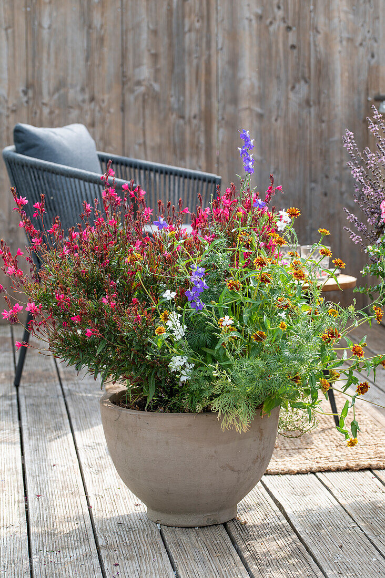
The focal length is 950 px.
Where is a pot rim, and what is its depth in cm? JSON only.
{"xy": [141, 412], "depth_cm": 198.8}
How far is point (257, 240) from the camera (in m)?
1.973
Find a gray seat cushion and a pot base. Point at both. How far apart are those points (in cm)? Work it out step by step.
Gray seat cushion: at (58, 145), depth: about 324.3 cm
Pot base: at (191, 517), depth: about 208.3 cm
Difference in the image plane: about 109.1 cm
Depth difference = 324.3 - 208.3 = 116.0 cm
Distance = sqrt(difference in the image plane^2 + depth difference^2) = sqrt(109.1^2 + 116.0^2) = 159.2 cm
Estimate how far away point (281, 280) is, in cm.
196.7
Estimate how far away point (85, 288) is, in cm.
201.3
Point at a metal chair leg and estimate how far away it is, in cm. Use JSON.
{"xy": [22, 353], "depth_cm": 303.2}
